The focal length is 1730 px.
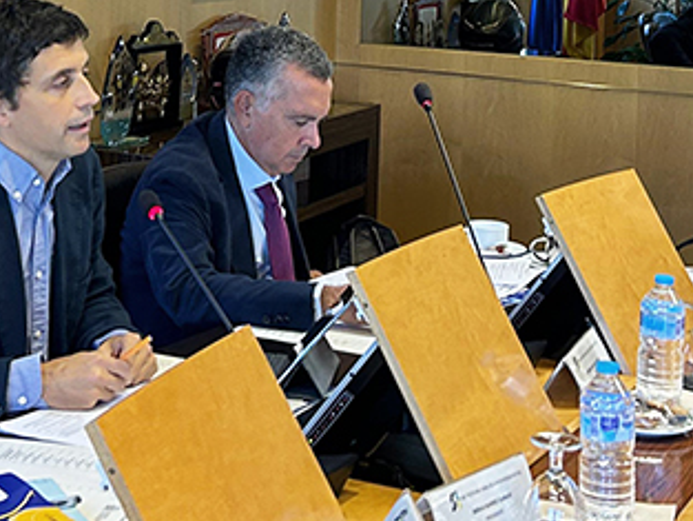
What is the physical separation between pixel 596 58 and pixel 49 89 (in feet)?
11.4

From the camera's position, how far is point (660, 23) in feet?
19.0

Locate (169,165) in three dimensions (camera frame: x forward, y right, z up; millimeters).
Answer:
(3187, -327, 176)

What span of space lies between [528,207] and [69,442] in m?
3.85

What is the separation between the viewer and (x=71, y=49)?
2.72 m

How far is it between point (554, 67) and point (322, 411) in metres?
4.00

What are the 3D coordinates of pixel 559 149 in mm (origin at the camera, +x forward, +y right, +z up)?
(5920, 719, 377)

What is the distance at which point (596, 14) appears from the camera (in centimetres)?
588

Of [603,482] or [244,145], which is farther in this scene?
[244,145]

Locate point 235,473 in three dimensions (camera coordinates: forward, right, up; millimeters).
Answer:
(1543, -98, -187)

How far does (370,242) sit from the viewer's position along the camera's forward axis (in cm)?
364

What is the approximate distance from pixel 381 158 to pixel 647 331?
356cm

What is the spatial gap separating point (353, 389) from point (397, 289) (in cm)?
14

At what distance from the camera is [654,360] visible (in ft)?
8.81

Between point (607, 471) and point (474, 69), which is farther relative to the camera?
point (474, 69)

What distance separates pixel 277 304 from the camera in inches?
122

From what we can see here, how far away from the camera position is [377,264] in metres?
2.11

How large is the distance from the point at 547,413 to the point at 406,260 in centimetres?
38

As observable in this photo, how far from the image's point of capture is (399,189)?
614cm

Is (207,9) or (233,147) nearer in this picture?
(233,147)

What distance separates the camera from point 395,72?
6049mm

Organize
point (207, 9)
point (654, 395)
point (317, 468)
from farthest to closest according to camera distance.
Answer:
point (207, 9)
point (654, 395)
point (317, 468)

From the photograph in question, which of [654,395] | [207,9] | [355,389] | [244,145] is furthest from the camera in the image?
[207,9]
